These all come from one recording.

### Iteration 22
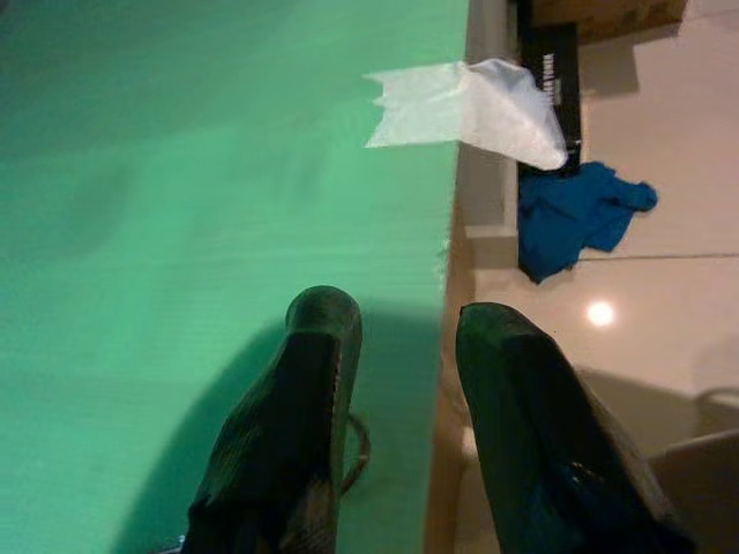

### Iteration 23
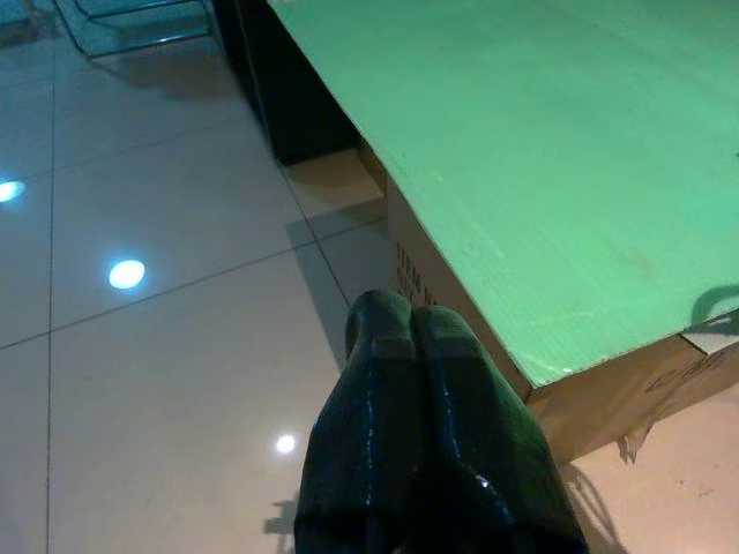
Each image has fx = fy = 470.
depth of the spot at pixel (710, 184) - 11 in.
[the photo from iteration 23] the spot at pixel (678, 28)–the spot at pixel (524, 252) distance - 13 in.
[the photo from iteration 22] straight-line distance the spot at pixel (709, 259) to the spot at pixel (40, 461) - 34 in.
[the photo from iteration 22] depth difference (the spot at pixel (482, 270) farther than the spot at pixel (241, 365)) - 27 in.
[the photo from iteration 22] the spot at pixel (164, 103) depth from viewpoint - 10 in.
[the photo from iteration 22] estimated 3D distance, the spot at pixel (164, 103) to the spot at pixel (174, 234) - 4 in.
